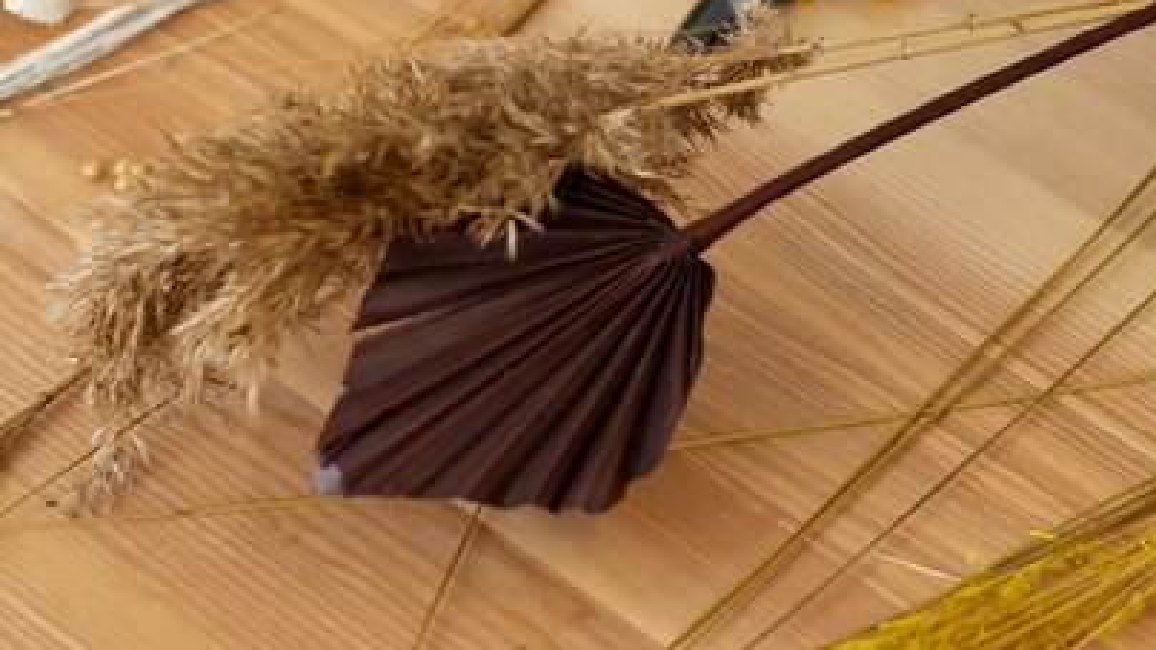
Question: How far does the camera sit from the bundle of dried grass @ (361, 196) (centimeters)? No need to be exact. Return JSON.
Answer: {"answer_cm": 97}

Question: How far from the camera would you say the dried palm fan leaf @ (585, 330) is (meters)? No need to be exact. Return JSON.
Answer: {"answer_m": 0.99}

